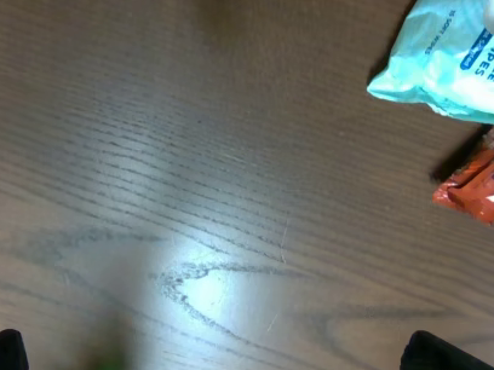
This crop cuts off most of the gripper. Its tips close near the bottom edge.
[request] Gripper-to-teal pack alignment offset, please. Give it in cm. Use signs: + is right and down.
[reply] 12.8, -5.0
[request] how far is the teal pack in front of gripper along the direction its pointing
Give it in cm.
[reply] 12.4
